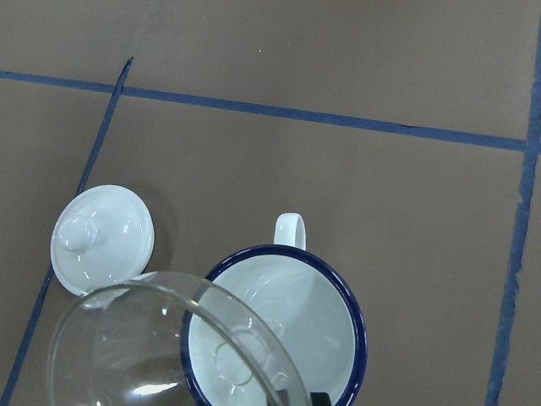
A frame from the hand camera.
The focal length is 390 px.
Estimate the distance from the camera to point (13, 24). Roughly is fine.

Estimated at 0.49 m.

Which is the more faraway one, point (263, 28) or the cup at (279, 321)?

Point (263, 28) is the farther one.

Estimate how far from the lens point (527, 160) is. Roughly is fine.

Close to 0.31 m.

